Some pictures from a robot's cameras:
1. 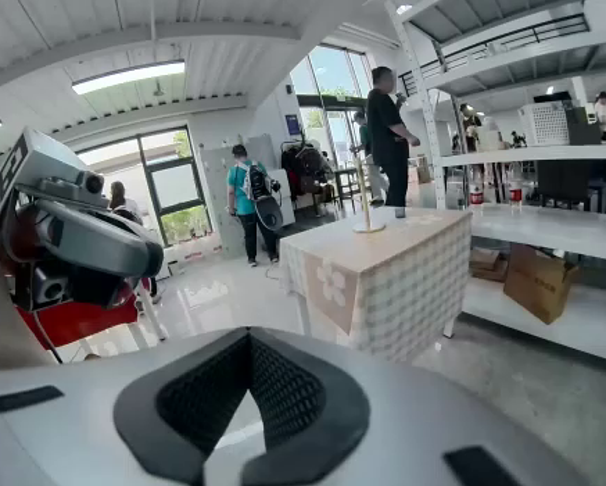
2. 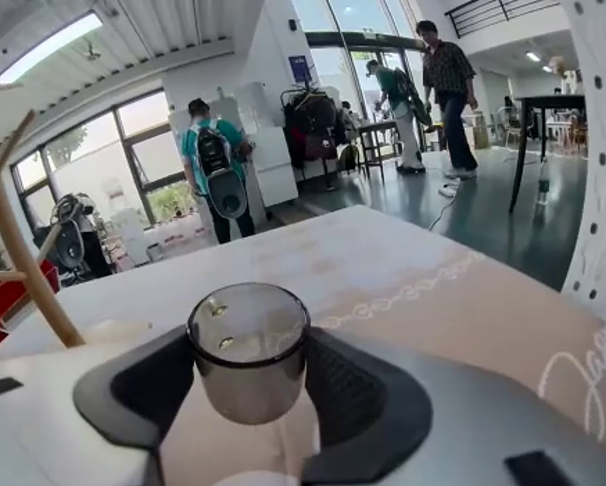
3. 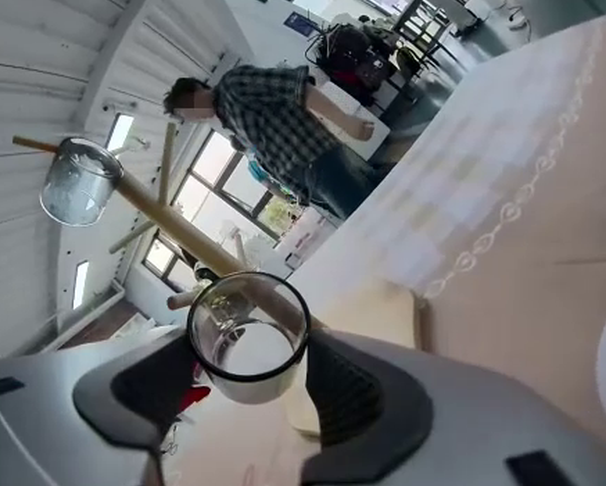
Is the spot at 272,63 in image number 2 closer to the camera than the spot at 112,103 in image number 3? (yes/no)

No.

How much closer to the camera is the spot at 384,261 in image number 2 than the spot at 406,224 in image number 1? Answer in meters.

0.73

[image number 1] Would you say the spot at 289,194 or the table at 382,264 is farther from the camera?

spot at 289,194

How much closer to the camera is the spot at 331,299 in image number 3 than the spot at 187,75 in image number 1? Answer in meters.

1.90

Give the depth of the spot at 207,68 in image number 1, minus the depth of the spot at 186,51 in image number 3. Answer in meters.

0.45

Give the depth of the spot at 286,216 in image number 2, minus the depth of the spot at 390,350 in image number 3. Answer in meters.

2.64

